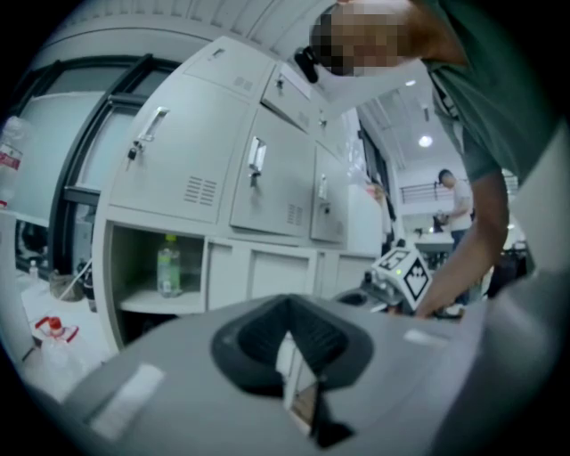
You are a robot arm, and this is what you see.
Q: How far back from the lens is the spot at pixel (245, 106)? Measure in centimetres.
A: 34.0cm
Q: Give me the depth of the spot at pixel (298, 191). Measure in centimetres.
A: 46.0cm
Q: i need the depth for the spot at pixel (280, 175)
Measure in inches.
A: 16.1in
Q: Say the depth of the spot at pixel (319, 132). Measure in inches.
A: 22.0in
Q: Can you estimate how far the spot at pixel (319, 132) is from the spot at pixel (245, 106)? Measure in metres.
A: 0.373m
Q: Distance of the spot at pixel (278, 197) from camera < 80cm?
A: Yes
